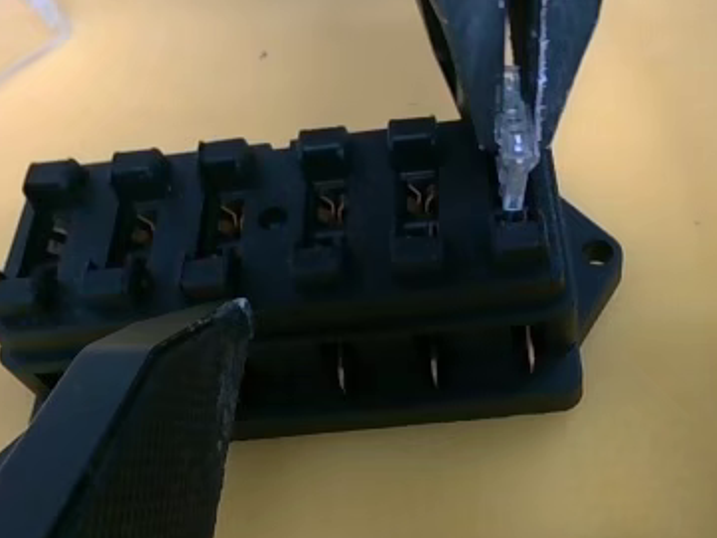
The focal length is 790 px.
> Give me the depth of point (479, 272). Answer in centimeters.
From the lens, point (479, 272) is about 10.8 cm away.
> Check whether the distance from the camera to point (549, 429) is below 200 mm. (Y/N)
Y.
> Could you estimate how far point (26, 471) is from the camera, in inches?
Point (26, 471) sits 2.5 in from the camera.
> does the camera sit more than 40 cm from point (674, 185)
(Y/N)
N.
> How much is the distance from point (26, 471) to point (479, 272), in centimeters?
The Euclidean distance from point (26, 471) to point (479, 272) measures 6.3 cm.
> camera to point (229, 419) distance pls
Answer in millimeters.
Point (229, 419) sits 101 mm from the camera.
